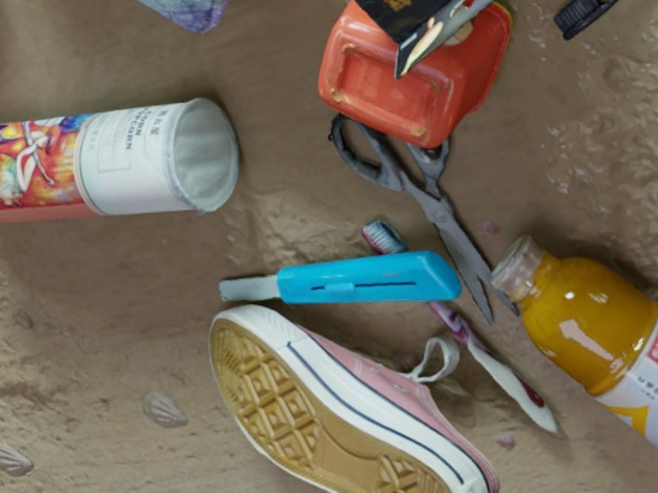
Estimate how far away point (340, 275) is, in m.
0.84
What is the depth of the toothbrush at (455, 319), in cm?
83.4
